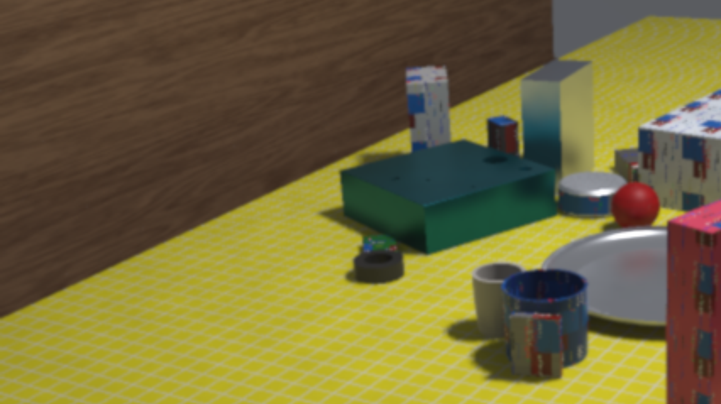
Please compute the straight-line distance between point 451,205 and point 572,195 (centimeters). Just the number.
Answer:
16.6
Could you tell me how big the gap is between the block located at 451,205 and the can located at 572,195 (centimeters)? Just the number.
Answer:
0.9
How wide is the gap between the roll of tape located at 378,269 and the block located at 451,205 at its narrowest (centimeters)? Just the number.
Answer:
4.4
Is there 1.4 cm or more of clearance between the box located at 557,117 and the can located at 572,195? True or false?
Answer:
true
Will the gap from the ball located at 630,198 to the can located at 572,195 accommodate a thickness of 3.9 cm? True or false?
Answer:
false
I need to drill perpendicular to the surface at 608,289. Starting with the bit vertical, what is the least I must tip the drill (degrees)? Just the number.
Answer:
0
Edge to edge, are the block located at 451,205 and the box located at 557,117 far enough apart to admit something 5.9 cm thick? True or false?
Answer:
false
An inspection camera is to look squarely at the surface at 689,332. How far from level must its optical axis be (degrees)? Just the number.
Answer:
0
